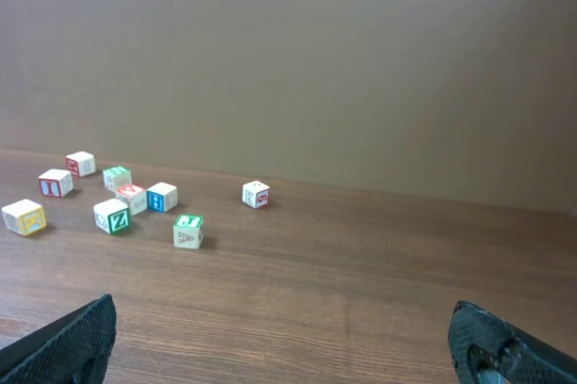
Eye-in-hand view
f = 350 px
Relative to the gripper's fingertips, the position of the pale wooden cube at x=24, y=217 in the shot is higher.
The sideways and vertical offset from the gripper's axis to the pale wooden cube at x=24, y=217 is 30.7 cm to the left and 12.5 cm down.
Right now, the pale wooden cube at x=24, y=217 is 43.4 cm from the gripper tips.
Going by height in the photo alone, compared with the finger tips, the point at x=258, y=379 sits lower.
